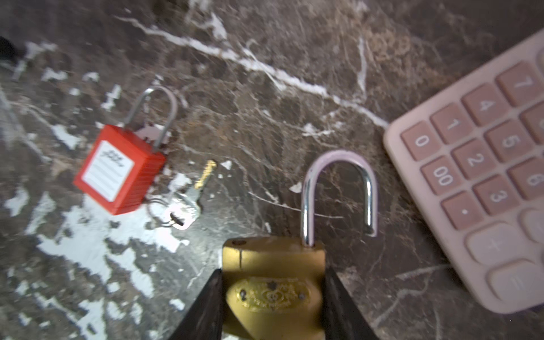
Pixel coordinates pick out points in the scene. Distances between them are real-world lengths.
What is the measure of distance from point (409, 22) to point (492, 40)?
0.164 feet

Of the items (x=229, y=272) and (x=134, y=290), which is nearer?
(x=229, y=272)

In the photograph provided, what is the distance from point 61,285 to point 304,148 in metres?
0.219

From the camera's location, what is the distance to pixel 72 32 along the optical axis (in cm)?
15.3

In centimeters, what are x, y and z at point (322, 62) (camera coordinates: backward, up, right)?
(-13.1, 7.0, 3.5)

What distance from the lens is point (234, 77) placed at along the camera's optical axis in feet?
0.452

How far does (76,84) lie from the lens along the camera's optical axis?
0.152 meters

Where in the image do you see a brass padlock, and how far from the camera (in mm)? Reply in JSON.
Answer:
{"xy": [273, 256], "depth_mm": 84}

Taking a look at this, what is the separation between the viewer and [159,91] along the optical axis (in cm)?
14.5

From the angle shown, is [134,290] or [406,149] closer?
[406,149]

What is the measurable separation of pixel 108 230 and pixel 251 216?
0.115 metres

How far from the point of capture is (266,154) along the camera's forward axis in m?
0.135

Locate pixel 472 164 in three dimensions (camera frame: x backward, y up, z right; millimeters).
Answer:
(-104, 4, 110)

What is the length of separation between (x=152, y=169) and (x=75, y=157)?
75 mm

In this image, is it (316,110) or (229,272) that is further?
(316,110)

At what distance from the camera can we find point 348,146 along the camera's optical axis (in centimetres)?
12.8

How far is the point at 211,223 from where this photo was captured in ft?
0.456

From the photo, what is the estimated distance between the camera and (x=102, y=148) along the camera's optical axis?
12.7 centimetres
